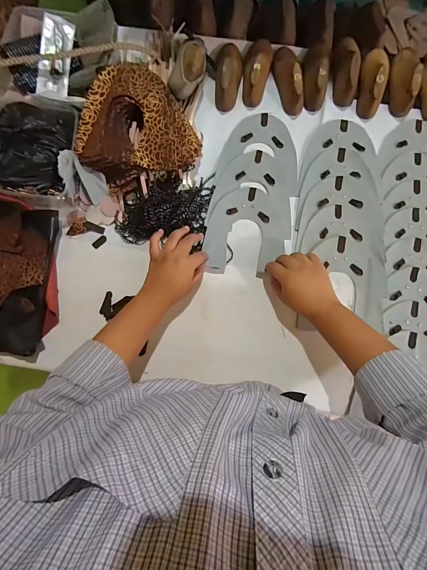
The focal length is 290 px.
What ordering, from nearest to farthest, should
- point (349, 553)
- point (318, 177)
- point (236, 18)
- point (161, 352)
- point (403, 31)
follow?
point (349, 553)
point (161, 352)
point (318, 177)
point (236, 18)
point (403, 31)

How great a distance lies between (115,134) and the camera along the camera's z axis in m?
0.476

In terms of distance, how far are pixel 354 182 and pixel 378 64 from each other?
0.677ft

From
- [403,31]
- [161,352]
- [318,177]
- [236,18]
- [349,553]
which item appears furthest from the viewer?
[403,31]

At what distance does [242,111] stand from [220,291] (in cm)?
35.8

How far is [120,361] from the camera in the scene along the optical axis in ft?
1.210

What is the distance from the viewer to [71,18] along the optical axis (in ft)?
1.715

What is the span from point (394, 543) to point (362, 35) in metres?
0.861

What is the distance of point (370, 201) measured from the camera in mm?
523

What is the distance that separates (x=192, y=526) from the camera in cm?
14.7

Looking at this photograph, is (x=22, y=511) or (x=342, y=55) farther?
(x=342, y=55)

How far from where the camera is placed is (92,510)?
16.2cm

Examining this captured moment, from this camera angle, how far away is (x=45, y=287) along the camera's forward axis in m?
0.481

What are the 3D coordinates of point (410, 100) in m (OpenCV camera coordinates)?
(0.352, -0.329, 0.518)

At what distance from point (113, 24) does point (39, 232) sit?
0.383 m

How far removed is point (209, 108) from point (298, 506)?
62.1 cm

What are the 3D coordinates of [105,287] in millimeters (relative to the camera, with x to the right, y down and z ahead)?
(-188, 5, 506)

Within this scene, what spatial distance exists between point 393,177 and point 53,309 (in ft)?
2.128

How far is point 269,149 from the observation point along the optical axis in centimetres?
54.7

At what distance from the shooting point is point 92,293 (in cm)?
50.3

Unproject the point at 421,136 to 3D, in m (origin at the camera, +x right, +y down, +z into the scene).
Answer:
(0.392, -0.280, 0.546)

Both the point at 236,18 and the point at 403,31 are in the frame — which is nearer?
the point at 236,18

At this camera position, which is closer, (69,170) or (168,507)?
(168,507)
